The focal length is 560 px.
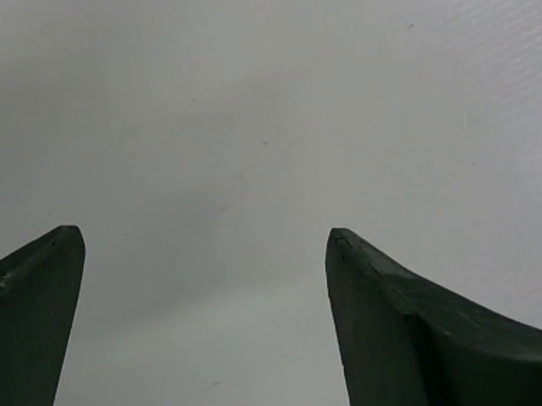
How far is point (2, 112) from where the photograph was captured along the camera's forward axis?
9.00 inches

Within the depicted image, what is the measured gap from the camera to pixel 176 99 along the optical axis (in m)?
0.22

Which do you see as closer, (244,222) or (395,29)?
(395,29)

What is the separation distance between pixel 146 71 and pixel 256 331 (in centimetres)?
13.0

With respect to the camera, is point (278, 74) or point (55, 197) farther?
point (55, 197)

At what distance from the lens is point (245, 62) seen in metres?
0.22

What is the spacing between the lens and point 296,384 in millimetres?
274

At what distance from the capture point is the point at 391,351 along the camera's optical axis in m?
0.10

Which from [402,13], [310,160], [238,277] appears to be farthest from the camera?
[238,277]

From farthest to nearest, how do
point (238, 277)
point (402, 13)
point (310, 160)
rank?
point (238, 277)
point (310, 160)
point (402, 13)

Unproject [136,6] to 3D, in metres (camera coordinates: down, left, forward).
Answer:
(-0.077, 0.053, 0.210)

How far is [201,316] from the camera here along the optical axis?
0.26m

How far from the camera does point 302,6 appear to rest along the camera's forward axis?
20.8 cm

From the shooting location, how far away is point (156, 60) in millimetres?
218

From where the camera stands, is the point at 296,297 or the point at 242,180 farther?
the point at 296,297

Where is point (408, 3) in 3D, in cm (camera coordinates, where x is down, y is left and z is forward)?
(-7.4, -5.1, 20.6)

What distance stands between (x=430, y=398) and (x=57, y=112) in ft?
0.65

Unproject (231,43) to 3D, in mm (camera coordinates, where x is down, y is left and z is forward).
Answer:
(-63, 16, 214)

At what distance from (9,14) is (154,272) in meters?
0.13

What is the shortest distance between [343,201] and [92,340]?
0.465ft

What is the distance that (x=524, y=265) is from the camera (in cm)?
24.4

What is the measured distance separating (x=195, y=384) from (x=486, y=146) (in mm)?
175

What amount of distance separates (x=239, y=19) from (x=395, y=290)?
5.67 inches
